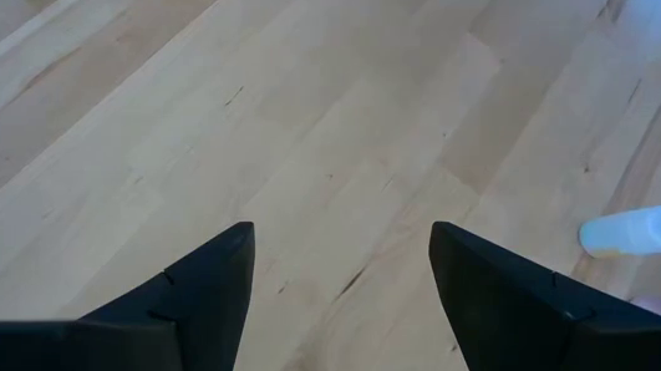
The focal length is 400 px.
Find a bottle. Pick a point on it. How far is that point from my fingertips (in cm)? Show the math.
Where the fingertips would meet: at (341, 244), depth: about 11.0 cm
Bottle: at (646, 230), depth: about 27.7 cm
Forward = object depth - fingertip depth = 27.7 - 11.0 = 16.7 cm
Right of the fingertips: about 22.9 cm
Down from the fingertips: about 2.1 cm
Straight-line distance = sqrt(forward^2 + right^2 + down^2) = sqrt(16.7^2 + 22.9^2 + 2.1^2) = 28.4 cm
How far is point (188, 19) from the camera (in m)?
0.345
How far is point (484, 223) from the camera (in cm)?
32.5
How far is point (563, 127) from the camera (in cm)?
36.1
